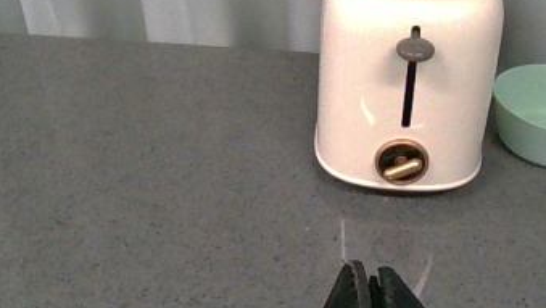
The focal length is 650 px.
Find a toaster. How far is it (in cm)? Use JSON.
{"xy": [408, 39], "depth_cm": 41.5}
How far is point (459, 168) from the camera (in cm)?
48.8
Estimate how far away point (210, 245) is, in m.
0.463
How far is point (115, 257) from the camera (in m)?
0.453
